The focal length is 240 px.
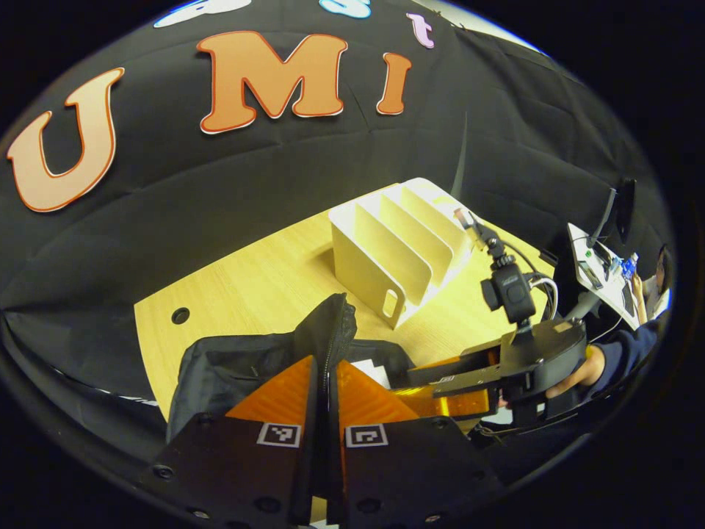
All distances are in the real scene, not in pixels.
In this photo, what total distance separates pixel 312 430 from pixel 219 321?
1.589ft

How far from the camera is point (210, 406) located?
0.254 m

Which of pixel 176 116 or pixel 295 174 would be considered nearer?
pixel 176 116

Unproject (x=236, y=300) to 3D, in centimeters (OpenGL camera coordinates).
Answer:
(-27.1, -9.8, -50.0)

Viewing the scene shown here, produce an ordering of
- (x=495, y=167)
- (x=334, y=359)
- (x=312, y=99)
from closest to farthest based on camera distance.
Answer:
1. (x=334, y=359)
2. (x=312, y=99)
3. (x=495, y=167)

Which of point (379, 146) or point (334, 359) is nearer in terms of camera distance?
point (334, 359)

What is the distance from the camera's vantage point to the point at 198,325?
1.432ft

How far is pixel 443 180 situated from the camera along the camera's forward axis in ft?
3.791

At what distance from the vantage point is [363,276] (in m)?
0.458

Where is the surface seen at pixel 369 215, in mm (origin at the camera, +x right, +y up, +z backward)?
(37, 117, -489)

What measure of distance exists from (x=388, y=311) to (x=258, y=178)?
0.467 metres

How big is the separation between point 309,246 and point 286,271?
11.8 cm

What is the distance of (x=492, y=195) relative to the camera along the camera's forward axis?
113.4cm

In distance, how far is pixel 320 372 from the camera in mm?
116

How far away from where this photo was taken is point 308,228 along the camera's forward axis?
0.716 m

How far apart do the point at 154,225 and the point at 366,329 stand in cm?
54.6

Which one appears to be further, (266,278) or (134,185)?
(266,278)

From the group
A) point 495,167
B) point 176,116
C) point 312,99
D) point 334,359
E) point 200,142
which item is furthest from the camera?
point 495,167

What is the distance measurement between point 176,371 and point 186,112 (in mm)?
609

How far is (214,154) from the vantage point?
0.387 metres

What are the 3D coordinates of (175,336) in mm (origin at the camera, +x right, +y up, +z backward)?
(-405, -193, -405)

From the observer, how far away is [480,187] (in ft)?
3.762

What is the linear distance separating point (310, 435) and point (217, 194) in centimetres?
56.8
